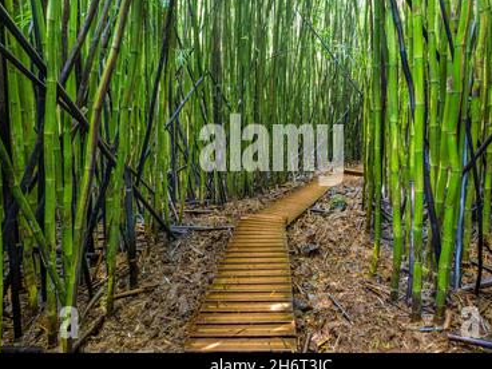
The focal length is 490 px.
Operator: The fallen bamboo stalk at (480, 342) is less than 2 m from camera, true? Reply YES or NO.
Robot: NO
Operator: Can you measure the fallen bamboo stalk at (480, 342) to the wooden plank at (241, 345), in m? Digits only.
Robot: 1.63
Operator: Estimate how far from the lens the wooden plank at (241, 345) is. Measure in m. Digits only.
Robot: 3.56
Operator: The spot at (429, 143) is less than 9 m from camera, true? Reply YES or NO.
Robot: YES
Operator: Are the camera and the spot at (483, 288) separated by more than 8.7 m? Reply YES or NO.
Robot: NO
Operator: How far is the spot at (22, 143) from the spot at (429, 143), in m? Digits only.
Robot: 3.07
